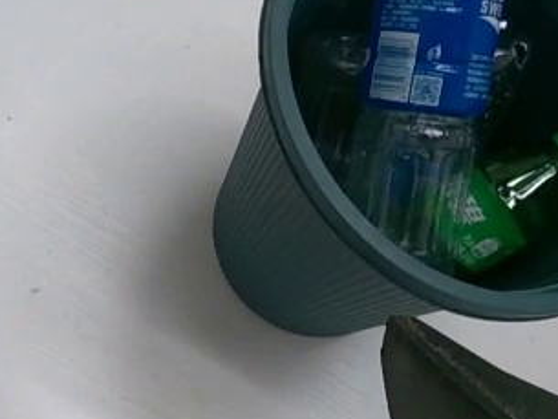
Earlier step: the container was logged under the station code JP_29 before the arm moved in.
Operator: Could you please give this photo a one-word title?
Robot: Recycling
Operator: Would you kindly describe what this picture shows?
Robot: A dark ribbed bin on a pale surface holds a clear plastic bottle and a green item, with a dark object at the lower edge of the view.
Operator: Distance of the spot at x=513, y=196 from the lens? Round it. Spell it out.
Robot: Forty-two centimetres.
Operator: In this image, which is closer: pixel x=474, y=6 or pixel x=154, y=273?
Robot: Pixel x=474, y=6.
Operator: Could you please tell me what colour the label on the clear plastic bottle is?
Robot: Blue and white
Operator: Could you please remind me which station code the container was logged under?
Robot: JP_29
